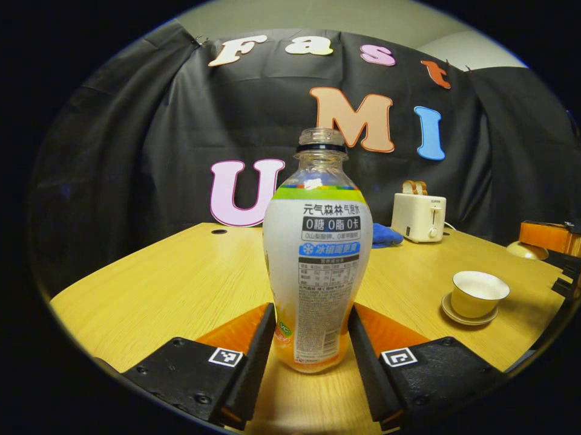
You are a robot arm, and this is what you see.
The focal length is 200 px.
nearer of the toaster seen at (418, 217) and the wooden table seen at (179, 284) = wooden table
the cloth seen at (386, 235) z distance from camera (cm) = 46.4
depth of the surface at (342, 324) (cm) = 10.7
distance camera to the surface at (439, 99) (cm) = 60.8
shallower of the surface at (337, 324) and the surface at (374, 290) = surface at (337, 324)
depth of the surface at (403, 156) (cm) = 70.6
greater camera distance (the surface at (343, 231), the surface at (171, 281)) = surface at (171, 281)
